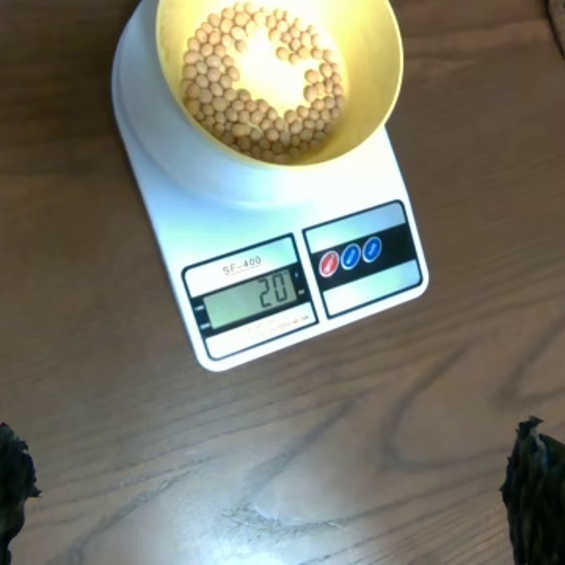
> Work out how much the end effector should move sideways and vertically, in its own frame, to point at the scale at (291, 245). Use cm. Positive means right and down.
1.1, 3.8
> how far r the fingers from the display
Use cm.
19.7
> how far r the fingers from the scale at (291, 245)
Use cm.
20.7
